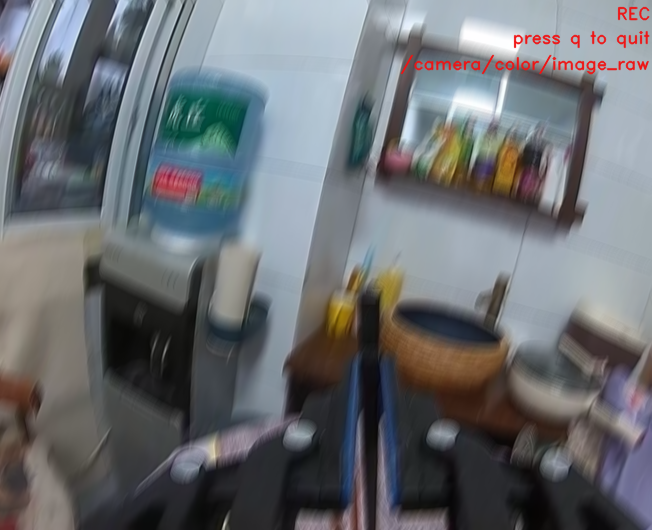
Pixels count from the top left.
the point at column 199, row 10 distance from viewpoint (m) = 0.86
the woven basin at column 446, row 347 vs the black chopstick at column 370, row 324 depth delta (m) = 0.70
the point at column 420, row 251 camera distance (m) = 1.22
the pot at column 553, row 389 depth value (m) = 0.72
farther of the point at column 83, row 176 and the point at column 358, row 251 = point at column 358, row 251
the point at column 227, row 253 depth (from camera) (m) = 0.76
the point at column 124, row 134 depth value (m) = 0.83
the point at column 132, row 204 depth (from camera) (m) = 0.92
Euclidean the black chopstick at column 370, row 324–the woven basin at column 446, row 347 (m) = 0.77
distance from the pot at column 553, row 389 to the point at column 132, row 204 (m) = 1.21
